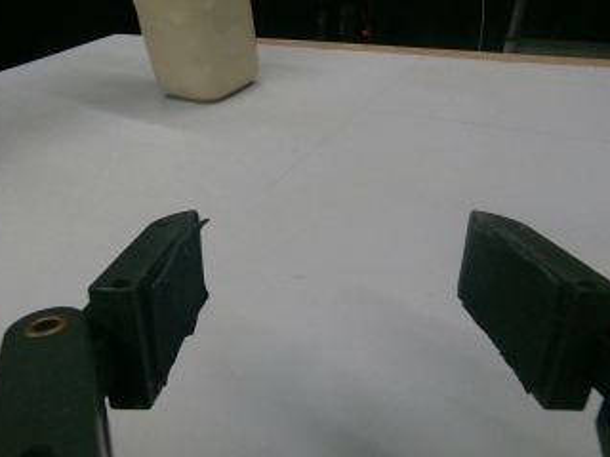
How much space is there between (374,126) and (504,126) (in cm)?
8.8

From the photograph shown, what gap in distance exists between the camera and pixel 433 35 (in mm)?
1633

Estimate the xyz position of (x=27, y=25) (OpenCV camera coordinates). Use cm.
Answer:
(-52.6, -38.5, 77.0)

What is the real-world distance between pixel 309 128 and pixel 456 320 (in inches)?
7.55

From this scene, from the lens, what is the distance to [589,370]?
0.242 feet

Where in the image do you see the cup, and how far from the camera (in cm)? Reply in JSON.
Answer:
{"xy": [199, 48], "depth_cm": 33.7}

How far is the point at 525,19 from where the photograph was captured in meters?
1.408

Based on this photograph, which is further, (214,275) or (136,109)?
(136,109)

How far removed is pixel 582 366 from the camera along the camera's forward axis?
7.4 cm

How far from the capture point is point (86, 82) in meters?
0.452

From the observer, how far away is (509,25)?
4.608 feet

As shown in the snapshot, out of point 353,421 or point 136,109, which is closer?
point 353,421

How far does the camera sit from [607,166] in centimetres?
23.3

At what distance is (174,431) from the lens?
0.137m

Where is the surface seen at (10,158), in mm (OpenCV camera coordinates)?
(-228, -54, 314)

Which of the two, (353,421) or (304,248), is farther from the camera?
(304,248)

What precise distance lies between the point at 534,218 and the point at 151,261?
7.59 inches
